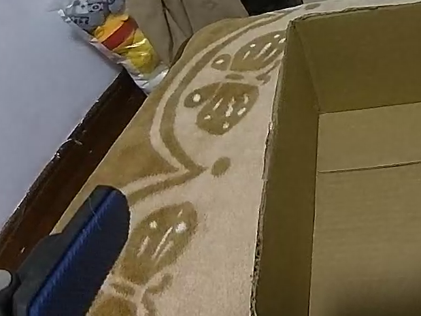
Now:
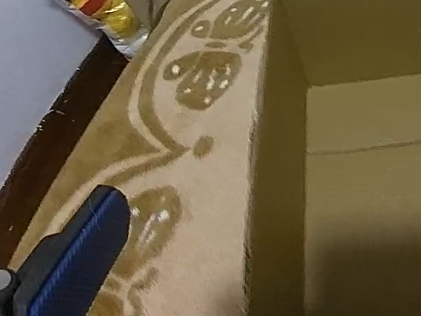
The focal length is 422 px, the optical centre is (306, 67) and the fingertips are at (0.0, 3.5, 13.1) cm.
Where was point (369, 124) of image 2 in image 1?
[376, 146]
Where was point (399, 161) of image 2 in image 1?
[403, 179]
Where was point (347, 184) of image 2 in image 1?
[354, 200]
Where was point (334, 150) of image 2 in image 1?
[343, 169]
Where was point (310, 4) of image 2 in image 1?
[322, 36]
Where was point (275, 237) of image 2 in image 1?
[283, 244]
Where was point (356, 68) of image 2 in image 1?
[364, 96]
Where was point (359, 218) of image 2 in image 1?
[364, 230]
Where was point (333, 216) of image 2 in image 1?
[340, 229]
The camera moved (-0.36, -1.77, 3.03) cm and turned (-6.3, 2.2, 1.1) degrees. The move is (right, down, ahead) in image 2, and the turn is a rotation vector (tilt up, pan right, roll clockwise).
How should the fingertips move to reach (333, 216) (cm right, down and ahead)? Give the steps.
In image 1: (340, 229)
Lens distortion: noticeable, but triangulation still works here
Corrected for the turn = (340, 229) rotated by (6.3, -2.2, -1.1) degrees = (325, 177)
Disparity in y = 177 - 216 = -39 px
Pixels from centre = 177 - 67 = 110 px
Depth = (focal length * move down - pixels from centre * move ahead) / disparity = (422 * (-1.77) - 110 * 3.03) / (-39) = (-746.94 - 333.3) / (-39) = -1080.24 / (-39) = 27.7 cm
Right of the camera ~ 1.9 cm
Down from the camera ~ 10.2 cm
Offset = (right, down, depth) - fingertips = (1.9, 10.2, 27.7) - (0.0, 3.5, 13.1) = (1.9, 6.7, 14.6) cm
Between the fingers? no
